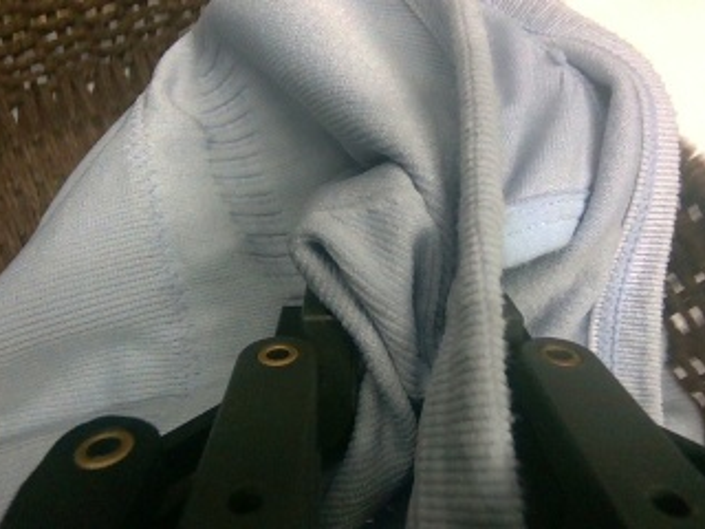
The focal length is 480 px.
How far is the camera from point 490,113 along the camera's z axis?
0.083 meters

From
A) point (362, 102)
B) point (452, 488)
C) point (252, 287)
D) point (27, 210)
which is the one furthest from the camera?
point (27, 210)

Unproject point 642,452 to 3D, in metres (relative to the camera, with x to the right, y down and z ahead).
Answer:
(0.033, 0.021, 0.054)

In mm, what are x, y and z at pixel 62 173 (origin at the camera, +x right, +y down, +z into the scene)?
(-149, -47, 242)

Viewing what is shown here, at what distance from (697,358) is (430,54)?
141 millimetres

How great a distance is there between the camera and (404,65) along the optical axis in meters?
0.093

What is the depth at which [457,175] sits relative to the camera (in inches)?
3.33

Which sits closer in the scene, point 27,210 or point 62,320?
point 62,320

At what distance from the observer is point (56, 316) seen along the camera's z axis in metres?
0.098

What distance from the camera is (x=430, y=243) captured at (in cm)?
8.3

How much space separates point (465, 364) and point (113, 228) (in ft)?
0.271

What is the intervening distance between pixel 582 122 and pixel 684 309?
0.318ft

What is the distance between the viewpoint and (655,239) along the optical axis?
0.311 feet

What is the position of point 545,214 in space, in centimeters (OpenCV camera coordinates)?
(3.5, -0.9, 8.9)

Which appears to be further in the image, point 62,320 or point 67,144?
point 67,144

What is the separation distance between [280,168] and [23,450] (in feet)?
0.270

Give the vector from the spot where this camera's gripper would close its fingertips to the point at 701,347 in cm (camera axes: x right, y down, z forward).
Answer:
(10.6, 2.0, 4.4)

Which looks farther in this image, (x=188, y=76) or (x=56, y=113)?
(x=56, y=113)

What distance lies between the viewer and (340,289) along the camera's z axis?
83 mm

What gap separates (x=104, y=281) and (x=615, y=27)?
351 mm

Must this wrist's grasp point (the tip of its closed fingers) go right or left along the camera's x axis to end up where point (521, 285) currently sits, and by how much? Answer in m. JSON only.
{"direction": "right", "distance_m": 0.023}

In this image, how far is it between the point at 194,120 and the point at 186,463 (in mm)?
88

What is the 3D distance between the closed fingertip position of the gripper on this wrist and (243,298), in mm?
35

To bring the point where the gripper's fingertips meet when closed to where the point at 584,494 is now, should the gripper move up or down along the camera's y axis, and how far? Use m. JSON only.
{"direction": "down", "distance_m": 0.018}

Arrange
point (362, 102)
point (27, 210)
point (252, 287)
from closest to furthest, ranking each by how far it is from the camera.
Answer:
point (362, 102) → point (252, 287) → point (27, 210)

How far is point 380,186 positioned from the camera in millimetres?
85

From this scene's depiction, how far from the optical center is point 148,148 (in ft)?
0.378
